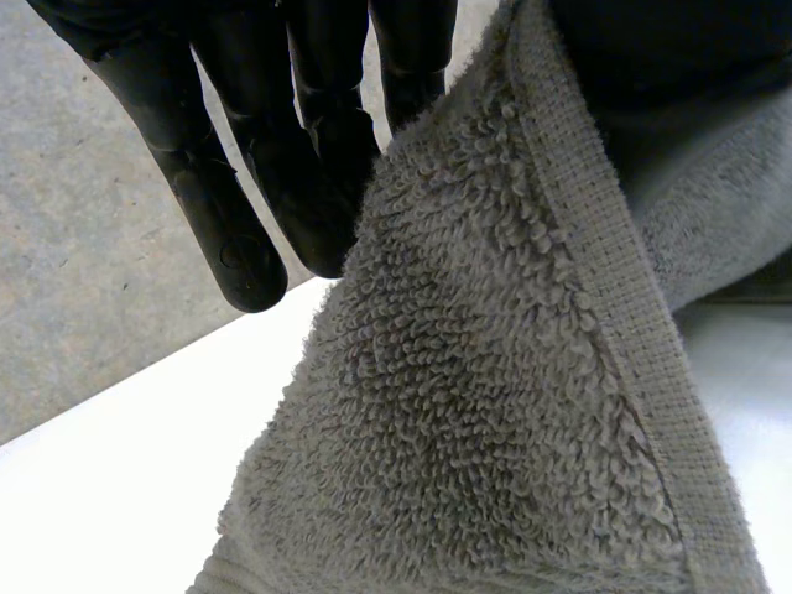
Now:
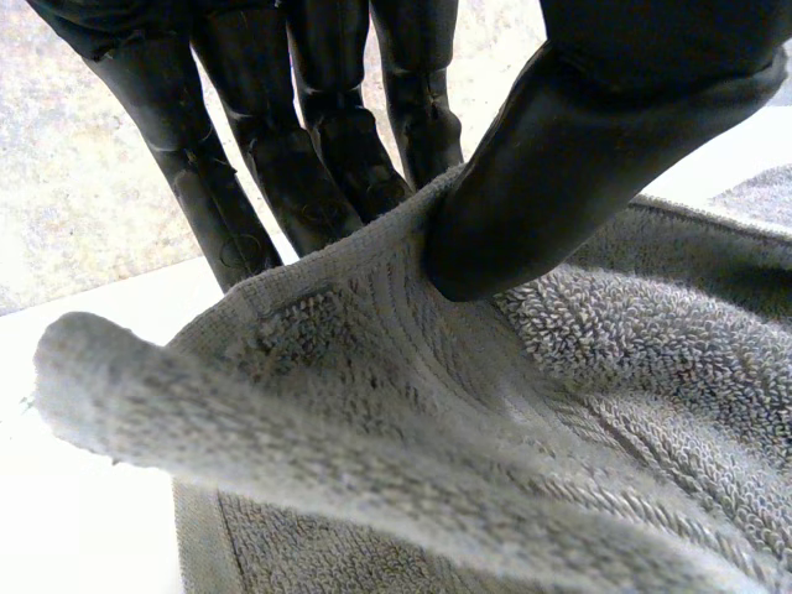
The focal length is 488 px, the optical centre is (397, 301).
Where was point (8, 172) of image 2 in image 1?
out of view
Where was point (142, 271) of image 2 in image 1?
[82, 398]
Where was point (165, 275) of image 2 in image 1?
[105, 399]
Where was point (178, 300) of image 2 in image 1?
[122, 428]
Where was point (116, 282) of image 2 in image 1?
[56, 416]
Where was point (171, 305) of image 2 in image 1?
[115, 435]
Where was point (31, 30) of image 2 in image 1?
out of view
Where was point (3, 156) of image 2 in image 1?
out of view
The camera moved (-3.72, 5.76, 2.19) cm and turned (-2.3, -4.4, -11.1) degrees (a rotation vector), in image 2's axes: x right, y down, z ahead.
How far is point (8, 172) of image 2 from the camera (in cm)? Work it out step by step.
In image 1: out of view, so can't triangulate
Estimated depth ~ 49.9 cm
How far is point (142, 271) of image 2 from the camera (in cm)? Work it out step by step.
In image 1: (82, 398)
Lens distortion: small
Without the rotation = (82, 398) rotated by (2.3, 4.4, 11.1) degrees = (124, 318)
Disparity in y = 318 - 271 = 47 px
Pixels from centre = 318 - 301 = 17 px
Depth = (focal length * move down - pixels from centre * move ahead) / disparity = (488 * 5.76 - 17 * 2.19) / 47 = (2810.88 - 37.23) / 47 = 2773.65 / 47 = 59.0 cm
